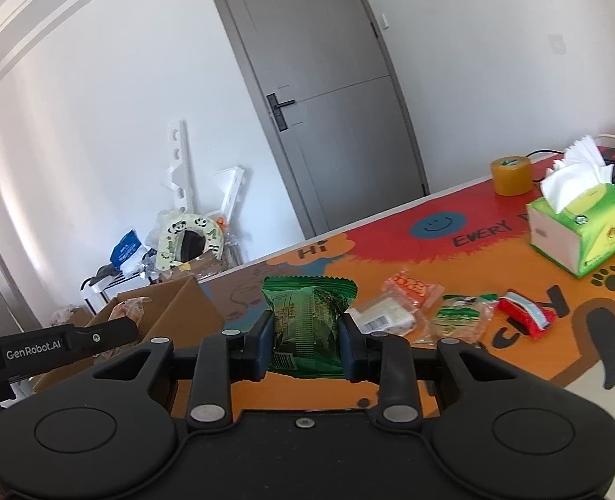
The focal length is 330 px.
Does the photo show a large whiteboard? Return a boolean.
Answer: false
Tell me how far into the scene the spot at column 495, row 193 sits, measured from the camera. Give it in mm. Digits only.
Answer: 517
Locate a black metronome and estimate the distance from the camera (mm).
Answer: not visible
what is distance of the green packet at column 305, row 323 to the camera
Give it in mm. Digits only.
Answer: 129
